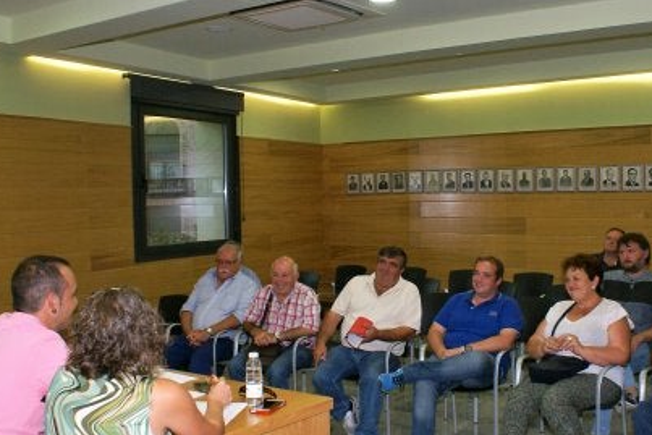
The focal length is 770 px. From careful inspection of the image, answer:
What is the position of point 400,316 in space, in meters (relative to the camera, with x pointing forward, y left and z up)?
(4.84, -0.47, -0.62)

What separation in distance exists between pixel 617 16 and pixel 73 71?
13.8ft

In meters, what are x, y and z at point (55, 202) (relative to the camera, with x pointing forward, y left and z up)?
(6.23, 2.13, 0.11)

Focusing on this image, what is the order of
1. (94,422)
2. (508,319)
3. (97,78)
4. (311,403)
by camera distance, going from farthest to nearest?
(97,78) > (508,319) > (311,403) > (94,422)

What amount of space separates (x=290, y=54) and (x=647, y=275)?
341 centimetres

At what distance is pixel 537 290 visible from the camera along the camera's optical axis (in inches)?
246

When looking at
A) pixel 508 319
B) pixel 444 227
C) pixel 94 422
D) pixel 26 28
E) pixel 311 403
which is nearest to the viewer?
pixel 94 422

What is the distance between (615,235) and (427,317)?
1936 millimetres

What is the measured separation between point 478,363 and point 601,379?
702mm

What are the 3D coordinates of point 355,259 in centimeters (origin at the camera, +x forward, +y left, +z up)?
(894, -34, -49)

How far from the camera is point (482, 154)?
8.04 metres

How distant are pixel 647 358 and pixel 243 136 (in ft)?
15.7

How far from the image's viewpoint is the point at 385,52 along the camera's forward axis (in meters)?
6.12

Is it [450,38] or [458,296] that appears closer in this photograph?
[458,296]

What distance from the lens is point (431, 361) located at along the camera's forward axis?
14.5ft

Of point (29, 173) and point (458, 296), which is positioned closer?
point (458, 296)

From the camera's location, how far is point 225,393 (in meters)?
2.62

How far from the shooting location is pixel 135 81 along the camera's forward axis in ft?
22.6

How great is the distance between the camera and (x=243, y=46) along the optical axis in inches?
257

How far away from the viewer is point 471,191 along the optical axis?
8.10 metres

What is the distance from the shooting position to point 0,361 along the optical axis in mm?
2376

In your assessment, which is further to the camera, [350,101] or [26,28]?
[350,101]

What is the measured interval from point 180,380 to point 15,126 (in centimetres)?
354
